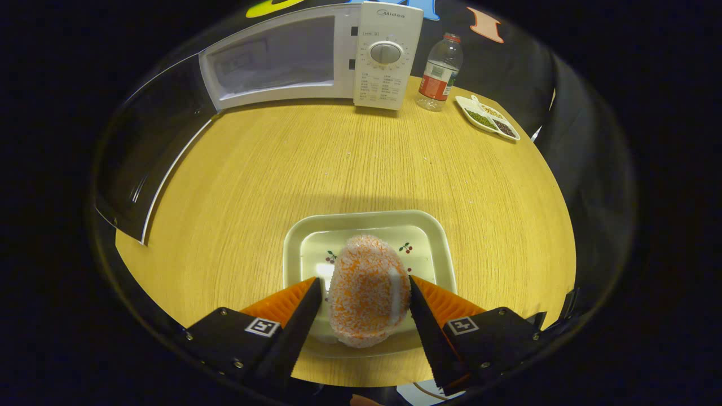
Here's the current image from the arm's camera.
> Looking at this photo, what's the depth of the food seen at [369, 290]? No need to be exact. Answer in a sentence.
Its depth is about 108 mm.
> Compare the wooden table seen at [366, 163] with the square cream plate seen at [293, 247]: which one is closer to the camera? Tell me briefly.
The square cream plate, I think.
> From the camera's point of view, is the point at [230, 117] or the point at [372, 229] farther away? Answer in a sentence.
The point at [230, 117], it's more distant.
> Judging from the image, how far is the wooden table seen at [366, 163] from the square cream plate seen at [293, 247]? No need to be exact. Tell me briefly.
roughly 140 mm
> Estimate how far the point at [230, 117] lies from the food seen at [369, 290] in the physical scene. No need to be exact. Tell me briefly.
About 442 mm apart.
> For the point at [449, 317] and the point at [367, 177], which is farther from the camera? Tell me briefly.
The point at [367, 177], I'd say.
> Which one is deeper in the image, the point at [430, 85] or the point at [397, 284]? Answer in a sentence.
It would be the point at [430, 85].
